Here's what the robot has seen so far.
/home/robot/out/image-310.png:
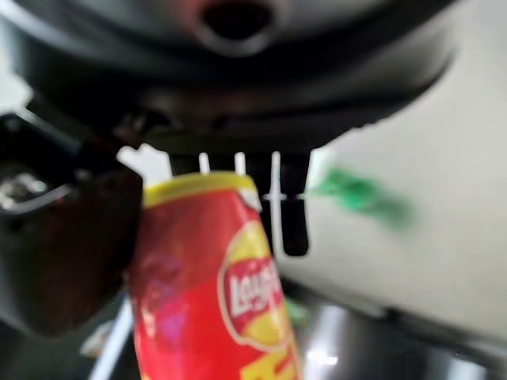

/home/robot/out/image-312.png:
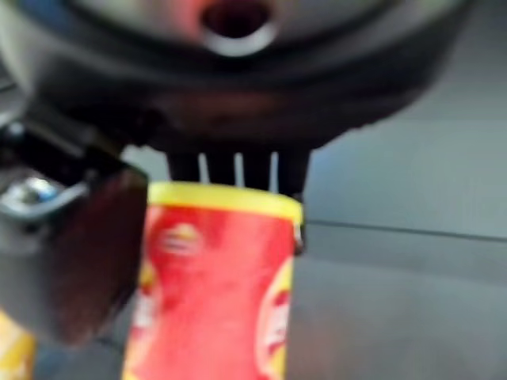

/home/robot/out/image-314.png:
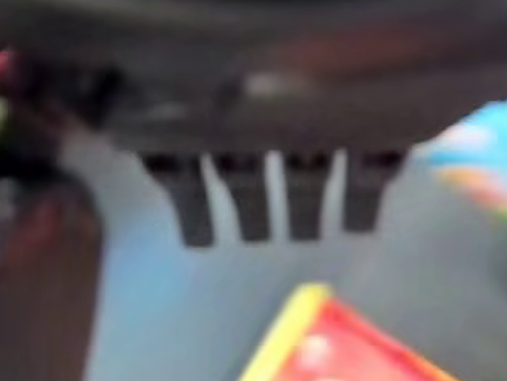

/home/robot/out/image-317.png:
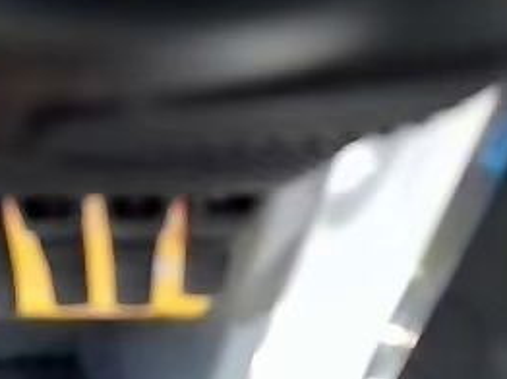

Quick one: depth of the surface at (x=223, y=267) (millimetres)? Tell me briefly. Roughly 131 millimetres from the viewpoint.
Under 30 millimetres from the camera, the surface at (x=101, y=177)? no
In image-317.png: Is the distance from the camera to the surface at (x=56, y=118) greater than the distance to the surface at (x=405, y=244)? no
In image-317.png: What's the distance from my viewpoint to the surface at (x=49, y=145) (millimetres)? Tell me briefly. 67 millimetres.
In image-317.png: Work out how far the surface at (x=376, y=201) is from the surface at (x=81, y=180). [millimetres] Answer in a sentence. It comes to 171 millimetres.
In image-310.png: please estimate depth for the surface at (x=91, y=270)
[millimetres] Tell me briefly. Maybe 75 millimetres.
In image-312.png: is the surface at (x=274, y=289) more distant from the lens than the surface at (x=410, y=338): no
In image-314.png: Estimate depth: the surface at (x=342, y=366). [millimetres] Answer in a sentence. I'd estimate 234 millimetres.
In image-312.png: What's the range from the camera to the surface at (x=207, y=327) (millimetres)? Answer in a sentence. It's about 86 millimetres away.
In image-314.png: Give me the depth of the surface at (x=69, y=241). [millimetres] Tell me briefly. Maybe 87 millimetres.
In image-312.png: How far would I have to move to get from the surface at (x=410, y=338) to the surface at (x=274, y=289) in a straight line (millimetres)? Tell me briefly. 211 millimetres or so.
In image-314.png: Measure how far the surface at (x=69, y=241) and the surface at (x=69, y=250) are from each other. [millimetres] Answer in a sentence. I get 2 millimetres.
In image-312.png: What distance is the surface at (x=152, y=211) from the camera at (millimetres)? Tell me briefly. 90 millimetres, roughly.
